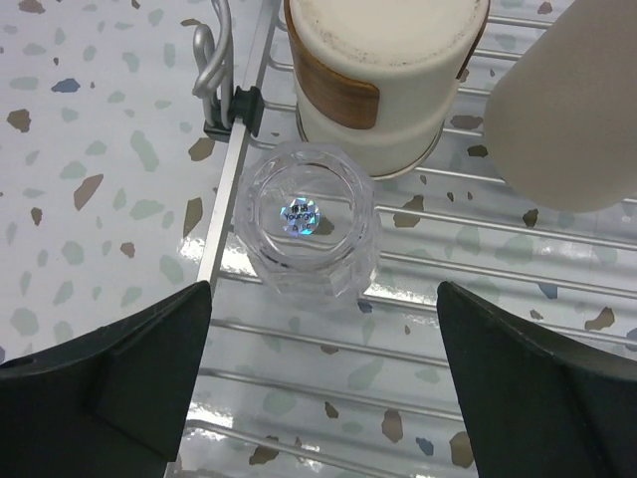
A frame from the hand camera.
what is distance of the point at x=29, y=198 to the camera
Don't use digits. twenty-five centimetres
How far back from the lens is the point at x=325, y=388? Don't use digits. twenty-three centimetres
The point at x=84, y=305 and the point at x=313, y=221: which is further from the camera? the point at x=84, y=305
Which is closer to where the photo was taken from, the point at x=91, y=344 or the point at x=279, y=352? the point at x=91, y=344
